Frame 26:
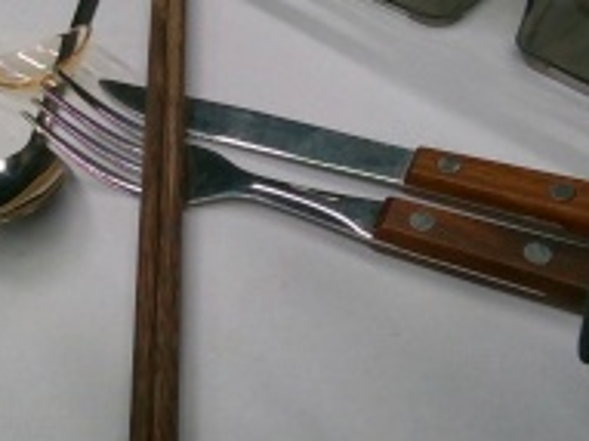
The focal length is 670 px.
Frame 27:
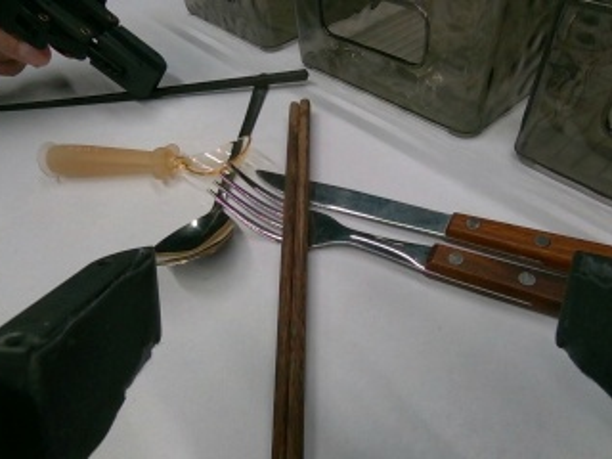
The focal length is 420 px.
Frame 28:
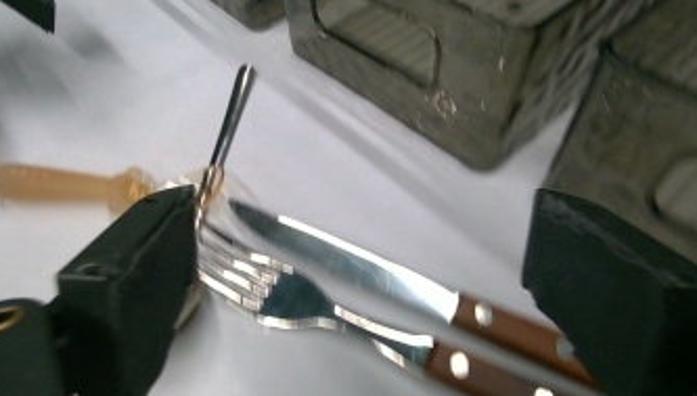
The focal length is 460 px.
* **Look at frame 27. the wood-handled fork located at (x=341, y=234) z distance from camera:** 18.7 cm.
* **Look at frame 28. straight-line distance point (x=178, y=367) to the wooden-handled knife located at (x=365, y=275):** 7.8 cm.
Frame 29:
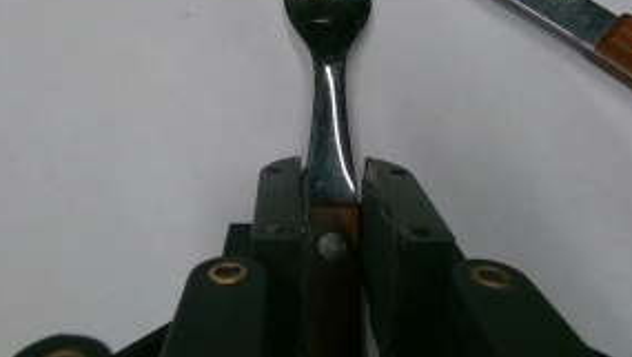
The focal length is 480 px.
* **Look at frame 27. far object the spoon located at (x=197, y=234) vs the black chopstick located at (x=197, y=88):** The black chopstick.
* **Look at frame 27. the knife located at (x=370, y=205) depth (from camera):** 19.6 cm.
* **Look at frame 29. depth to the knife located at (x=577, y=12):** 12.8 cm.
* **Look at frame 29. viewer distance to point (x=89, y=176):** 11.3 cm.
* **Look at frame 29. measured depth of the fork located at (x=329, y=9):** 12.0 cm.
